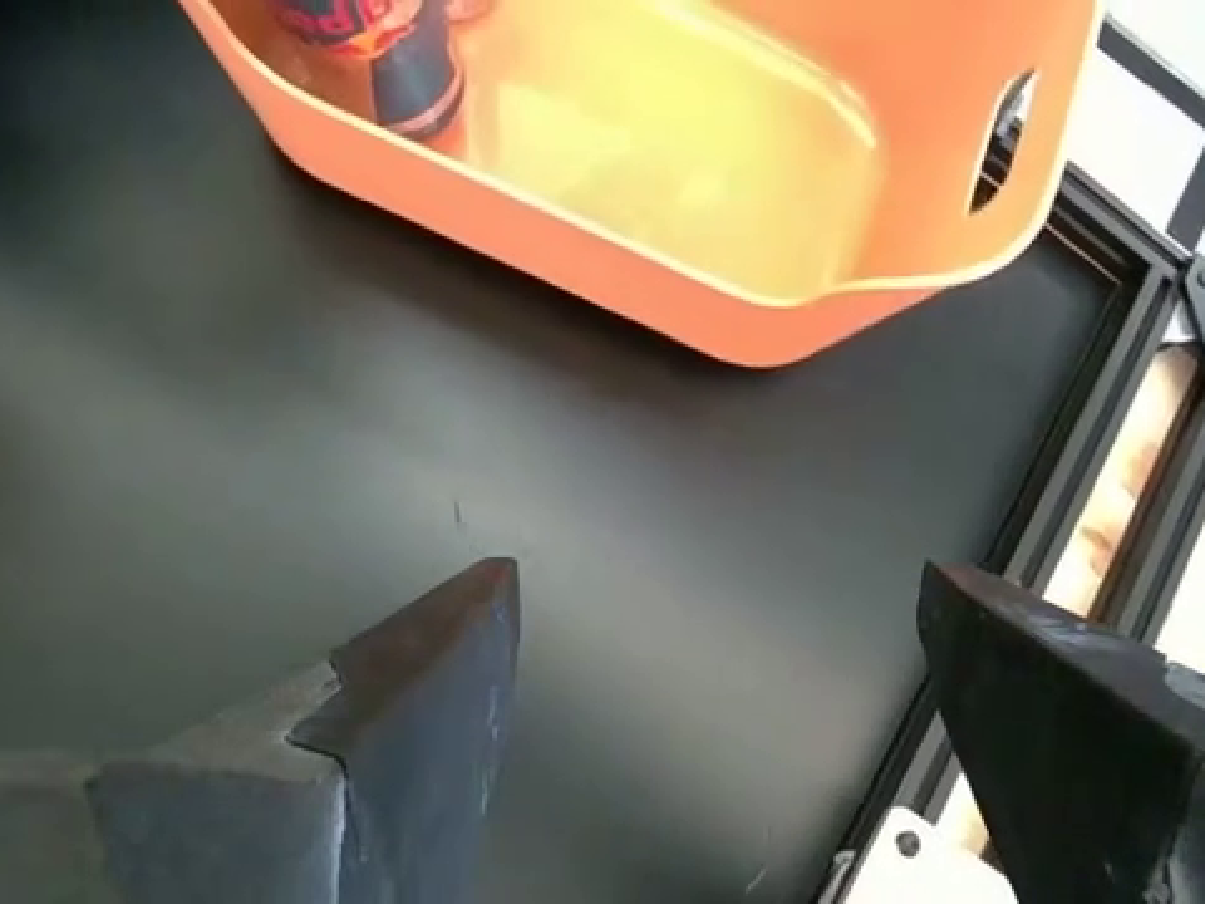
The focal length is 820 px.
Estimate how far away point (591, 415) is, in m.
0.317
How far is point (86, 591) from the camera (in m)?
0.263
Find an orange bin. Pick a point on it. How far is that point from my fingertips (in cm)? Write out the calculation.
Where the fingertips would meet: pixel (721, 594), depth ~ 10.9 cm
Orange bin: pixel (706, 159), depth ~ 35.1 cm
Ahead = object depth - fingertip depth = 35.1 - 10.9 = 24.2 cm
Right of the fingertips ~ 1.7 cm
Down from the fingertips ~ -14.5 cm
Straight-line distance = sqrt(ahead**2 + right**2 + down**2) = sqrt(24.2**2 + 1.7**2 + (-14.5)**2) = 28.3 cm
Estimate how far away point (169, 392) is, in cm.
28.3
